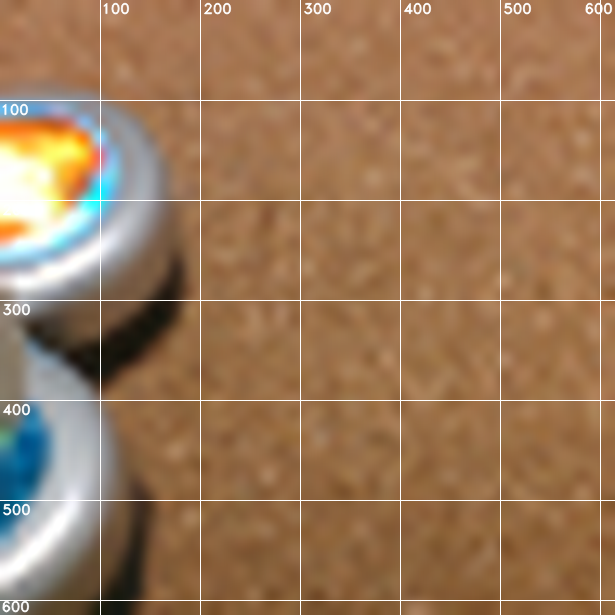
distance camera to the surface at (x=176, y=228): 31.7 cm.
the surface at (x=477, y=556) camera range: 28.6 cm.
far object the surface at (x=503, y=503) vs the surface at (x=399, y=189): The surface at (x=399, y=189).
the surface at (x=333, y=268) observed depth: 33.6 cm.
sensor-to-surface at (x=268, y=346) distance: 32.3 cm.
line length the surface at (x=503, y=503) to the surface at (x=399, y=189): 9.4 cm.
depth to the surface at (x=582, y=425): 30.3 cm.
